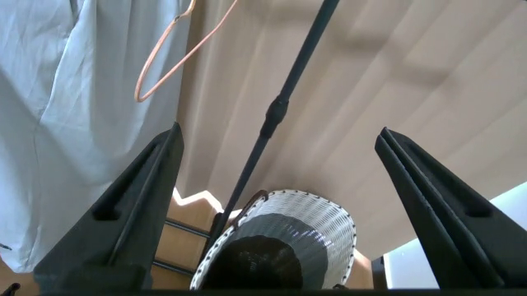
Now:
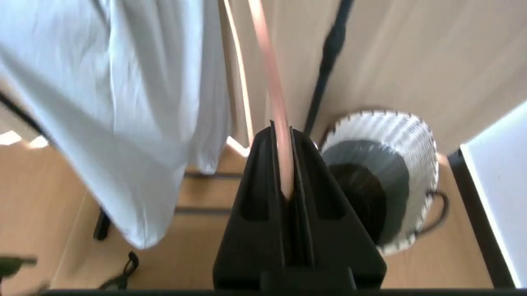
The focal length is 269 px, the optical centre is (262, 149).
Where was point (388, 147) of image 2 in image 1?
[315, 233]
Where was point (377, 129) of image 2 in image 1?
[309, 211]
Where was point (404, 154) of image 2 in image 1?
[328, 244]
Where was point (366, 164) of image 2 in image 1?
[292, 245]
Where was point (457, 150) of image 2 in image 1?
[380, 257]
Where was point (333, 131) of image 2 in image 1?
[264, 198]
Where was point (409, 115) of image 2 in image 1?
[340, 207]
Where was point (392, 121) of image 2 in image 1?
[324, 207]
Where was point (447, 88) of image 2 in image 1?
[379, 193]
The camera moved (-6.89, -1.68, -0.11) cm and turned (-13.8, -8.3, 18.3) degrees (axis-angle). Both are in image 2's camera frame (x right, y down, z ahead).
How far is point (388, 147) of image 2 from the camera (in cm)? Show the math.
In image 1: (315, 233)
Lens distortion: small
With the camera's turn undone = (315, 233) rotated by (13.8, 8.3, -18.3) degrees = (368, 142)
Shift in x = 368 − 388 = -20 px
Pixels from centre = 368 − 262 = 106 px
Depth = (focal length × move right − pixels from centre × move ahead) ÷ shift = (269 × (-6.89) − 106 × (-0.11)) ÷ (-20) = (-1853.41 − (-11.66)) ÷ (-20) = -1841.75 ÷ (-20) = 92.1 cm
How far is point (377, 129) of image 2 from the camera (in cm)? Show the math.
In image 1: (309, 211)
Lens distortion: small
With the camera's turn undone = (309, 211) rotated by (13.8, 8.3, -18.3) degrees = (356, 123)
Shift in x = 356 − 377 = -21 px
Pixels from centre = 356 − 262 = 94 px
Depth = (focal length × move right − pixels from centre × move ahead) ÷ shift = (269 × (-6.89) − 94 × (-0.11)) ÷ (-21) = (-1853.41 − (-10.34)) ÷ (-21) = -1843.07 ÷ (-21) = 87.8 cm
